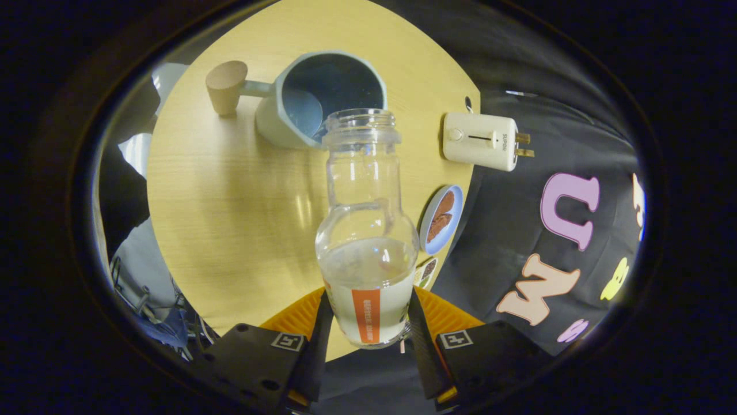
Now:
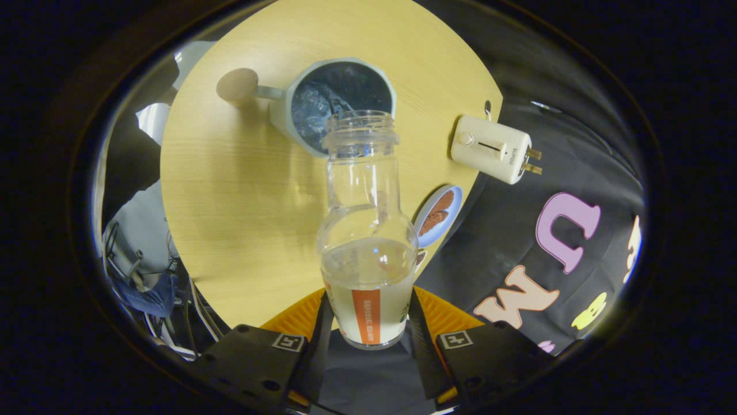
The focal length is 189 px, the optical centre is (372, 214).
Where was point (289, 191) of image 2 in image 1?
[285, 206]
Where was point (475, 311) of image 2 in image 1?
[498, 309]
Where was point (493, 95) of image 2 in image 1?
[471, 91]
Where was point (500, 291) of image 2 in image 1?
[519, 284]
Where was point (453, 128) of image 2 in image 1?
[441, 127]
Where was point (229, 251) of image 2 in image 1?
[229, 278]
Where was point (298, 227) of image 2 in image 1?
[301, 245]
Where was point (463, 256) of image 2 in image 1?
[474, 258]
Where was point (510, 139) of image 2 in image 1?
[497, 126]
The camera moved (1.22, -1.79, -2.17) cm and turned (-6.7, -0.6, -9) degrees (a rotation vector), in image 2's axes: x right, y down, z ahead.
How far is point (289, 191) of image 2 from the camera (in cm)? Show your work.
Match in image 1: (285, 206)
Lens distortion: too large to triangulate
Depth ≈ 23.8 cm
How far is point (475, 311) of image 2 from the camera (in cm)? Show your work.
Match in image 1: (498, 309)
Lens distortion: too large to triangulate
Depth ≈ 68.6 cm
